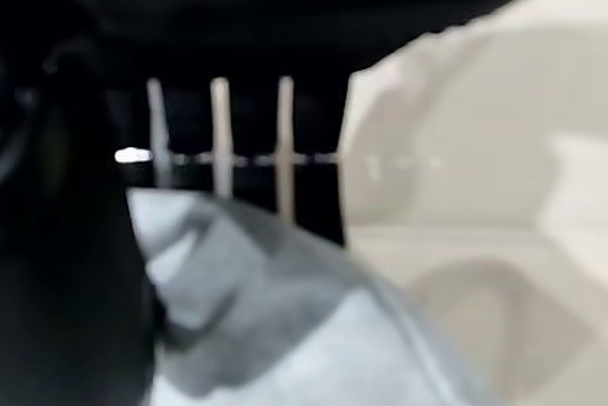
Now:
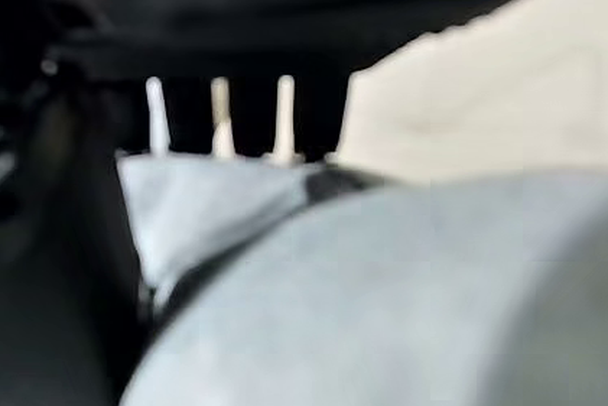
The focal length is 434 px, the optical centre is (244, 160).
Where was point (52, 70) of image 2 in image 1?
on the gripper
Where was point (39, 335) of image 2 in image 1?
on the gripper
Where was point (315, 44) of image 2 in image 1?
on the gripper
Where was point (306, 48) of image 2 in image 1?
on the gripper
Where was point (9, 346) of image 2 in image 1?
on the gripper
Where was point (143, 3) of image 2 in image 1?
on the gripper
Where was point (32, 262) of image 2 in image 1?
on the gripper
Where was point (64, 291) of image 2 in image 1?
on the gripper
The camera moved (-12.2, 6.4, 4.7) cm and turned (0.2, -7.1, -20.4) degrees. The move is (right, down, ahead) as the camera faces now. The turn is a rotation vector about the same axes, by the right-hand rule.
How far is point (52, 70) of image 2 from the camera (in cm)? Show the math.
In image 1: it moves with the camera, so can't triangulate
Estimated depth ≈ 6.4 cm
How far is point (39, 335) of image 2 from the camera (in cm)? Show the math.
In image 1: it moves with the camera, so can't triangulate
Estimated depth ≈ 6.9 cm
